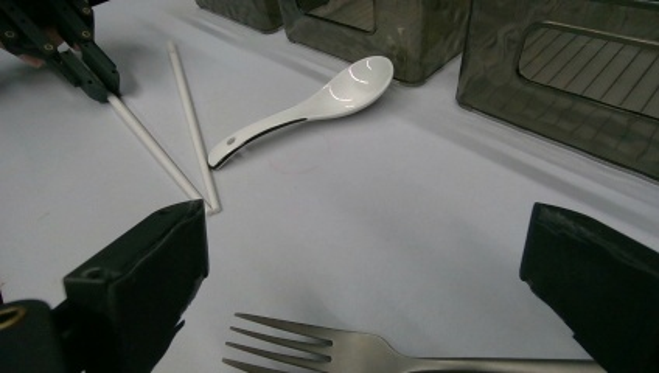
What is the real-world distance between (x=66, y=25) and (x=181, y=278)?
317mm

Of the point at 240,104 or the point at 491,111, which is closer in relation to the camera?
the point at 491,111

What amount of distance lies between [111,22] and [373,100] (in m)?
0.400

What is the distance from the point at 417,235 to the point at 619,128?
4.29 inches

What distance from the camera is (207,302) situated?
0.156 m

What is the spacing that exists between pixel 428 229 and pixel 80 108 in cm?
31.1

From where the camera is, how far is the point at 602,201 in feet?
0.526

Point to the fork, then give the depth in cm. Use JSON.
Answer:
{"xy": [327, 345], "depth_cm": 13.5}

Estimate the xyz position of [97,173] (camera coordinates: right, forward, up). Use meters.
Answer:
(-0.160, 0.232, 0.009)

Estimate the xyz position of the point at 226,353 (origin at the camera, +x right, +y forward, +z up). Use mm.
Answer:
(-43, 140, -70)

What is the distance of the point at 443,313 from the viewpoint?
0.452ft

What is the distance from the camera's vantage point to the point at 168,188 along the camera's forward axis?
210mm

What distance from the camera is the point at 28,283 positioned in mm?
179

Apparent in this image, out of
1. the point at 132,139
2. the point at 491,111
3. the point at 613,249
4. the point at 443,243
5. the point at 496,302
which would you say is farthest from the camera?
the point at 132,139

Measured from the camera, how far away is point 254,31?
0.342 metres

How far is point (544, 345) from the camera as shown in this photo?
0.125 metres

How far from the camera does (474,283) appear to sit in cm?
14.4

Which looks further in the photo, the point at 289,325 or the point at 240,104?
the point at 240,104
